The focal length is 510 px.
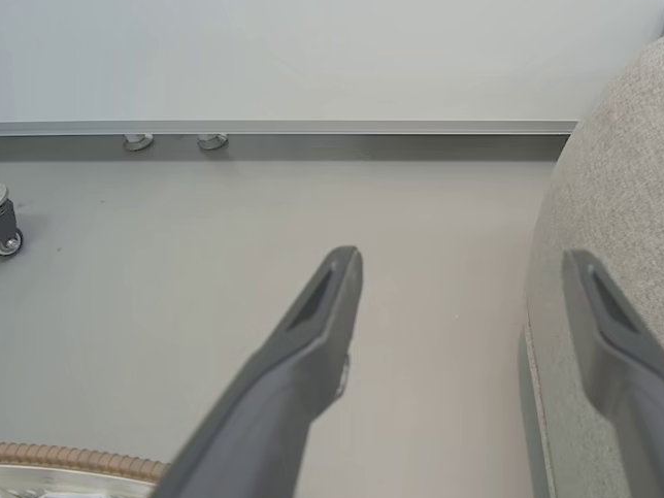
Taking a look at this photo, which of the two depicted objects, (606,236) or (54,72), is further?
(54,72)

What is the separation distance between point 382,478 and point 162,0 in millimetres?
486

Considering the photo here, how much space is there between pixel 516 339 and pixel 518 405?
0.06m

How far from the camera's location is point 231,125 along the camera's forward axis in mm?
633

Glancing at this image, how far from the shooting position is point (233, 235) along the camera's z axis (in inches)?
24.29

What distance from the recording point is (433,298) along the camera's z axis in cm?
51.4

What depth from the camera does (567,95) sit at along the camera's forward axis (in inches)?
20.37

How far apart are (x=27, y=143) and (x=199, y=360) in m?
0.48

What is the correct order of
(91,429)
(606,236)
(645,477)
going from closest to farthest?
(645,477) → (606,236) → (91,429)

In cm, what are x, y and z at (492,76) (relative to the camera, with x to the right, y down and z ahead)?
(17.1, -18.6, 51.7)

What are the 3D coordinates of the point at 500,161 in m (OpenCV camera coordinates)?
(0.216, -0.112, 0.624)

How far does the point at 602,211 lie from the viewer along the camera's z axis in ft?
0.69

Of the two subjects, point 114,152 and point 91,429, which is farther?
point 114,152

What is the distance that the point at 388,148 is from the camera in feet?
2.21

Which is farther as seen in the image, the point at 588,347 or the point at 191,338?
the point at 191,338

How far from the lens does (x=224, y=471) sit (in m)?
0.07

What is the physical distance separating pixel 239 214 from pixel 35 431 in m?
0.28

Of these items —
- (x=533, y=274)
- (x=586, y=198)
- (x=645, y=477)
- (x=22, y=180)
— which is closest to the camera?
(x=645, y=477)

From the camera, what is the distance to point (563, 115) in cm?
53.9

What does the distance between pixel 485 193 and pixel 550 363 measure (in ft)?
1.16

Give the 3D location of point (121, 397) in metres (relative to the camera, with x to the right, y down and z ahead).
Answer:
(-0.186, 0.134, 0.511)

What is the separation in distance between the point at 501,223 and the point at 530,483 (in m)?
0.28

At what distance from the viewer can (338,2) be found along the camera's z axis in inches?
19.24
